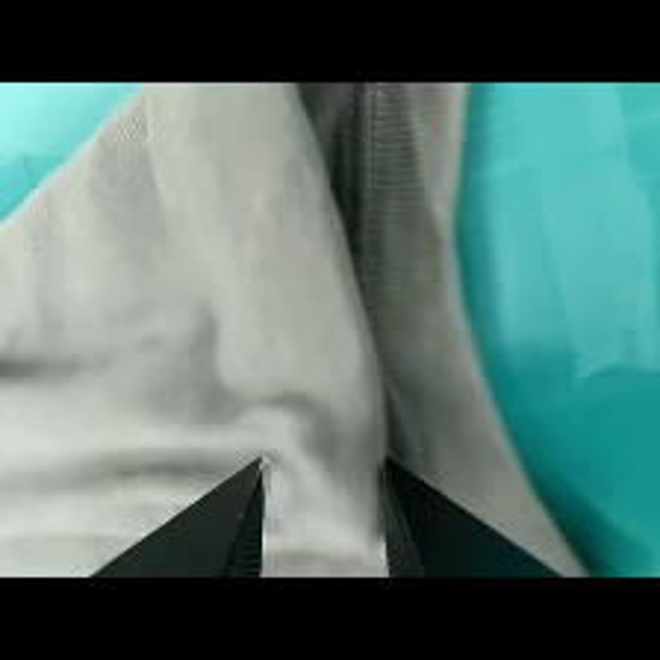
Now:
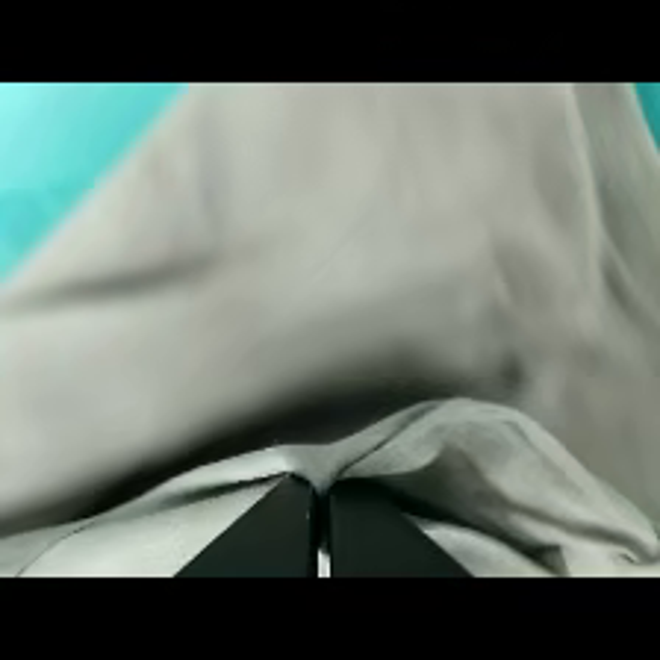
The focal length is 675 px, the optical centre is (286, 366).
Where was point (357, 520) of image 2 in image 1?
on the gripper
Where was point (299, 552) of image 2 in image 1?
on the gripper
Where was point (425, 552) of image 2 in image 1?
on the gripper
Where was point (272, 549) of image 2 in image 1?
on the gripper
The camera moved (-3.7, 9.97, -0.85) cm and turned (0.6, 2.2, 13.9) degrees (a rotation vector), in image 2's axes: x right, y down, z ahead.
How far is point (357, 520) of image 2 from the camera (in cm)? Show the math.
In image 1: it moves with the camera, so can't triangulate
Depth ≈ 15.0 cm
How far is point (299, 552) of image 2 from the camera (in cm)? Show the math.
In image 1: it moves with the camera, so can't triangulate
Depth ≈ 14.2 cm
